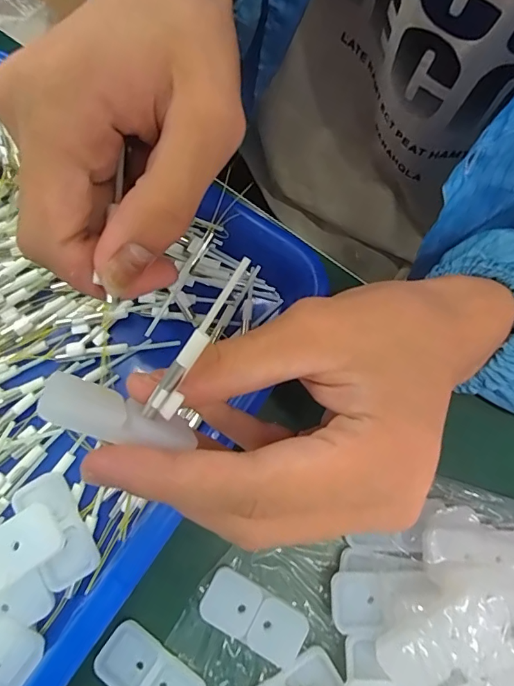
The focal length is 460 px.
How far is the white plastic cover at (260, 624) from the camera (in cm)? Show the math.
Endpoints: (207, 588), (301, 648)
True size ≈ 4.9 cm
Size in pixels = sqrt((301 - 207)^2 + (648 - 588)^2) = 112 px
Distance from the camera = focal length * true size / size in pixels = 460 * 4.9 / 112 = 20.1 cm
